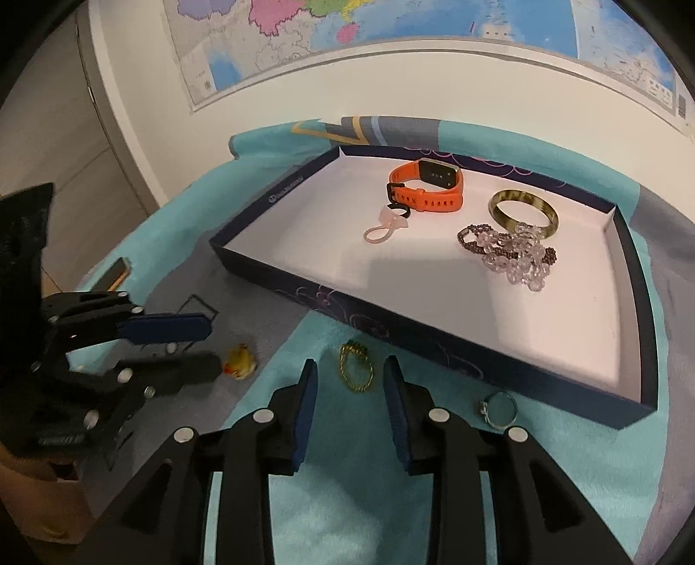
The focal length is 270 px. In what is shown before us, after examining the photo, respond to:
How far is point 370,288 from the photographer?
0.528 ft

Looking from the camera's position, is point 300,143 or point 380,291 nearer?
point 380,291

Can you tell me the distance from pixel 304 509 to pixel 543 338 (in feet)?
0.483

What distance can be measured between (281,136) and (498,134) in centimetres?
33.8

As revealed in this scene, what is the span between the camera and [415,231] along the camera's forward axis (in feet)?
0.613

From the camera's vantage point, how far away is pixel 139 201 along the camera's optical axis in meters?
0.939

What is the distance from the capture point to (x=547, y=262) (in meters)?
0.136

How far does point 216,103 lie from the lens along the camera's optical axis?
0.423 metres

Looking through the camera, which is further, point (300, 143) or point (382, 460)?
point (300, 143)

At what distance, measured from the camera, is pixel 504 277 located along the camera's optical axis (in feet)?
0.480

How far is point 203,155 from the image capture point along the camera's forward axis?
602 mm

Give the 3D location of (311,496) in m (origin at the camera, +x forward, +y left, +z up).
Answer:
(0.095, 0.016, -0.086)

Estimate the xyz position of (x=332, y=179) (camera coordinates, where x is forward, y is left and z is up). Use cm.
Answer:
(25.6, 1.7, 12.6)

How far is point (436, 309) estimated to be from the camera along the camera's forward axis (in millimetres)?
143

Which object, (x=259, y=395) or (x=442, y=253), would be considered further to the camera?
(x=442, y=253)

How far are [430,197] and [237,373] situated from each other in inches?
7.06

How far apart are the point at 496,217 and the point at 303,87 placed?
35.0cm
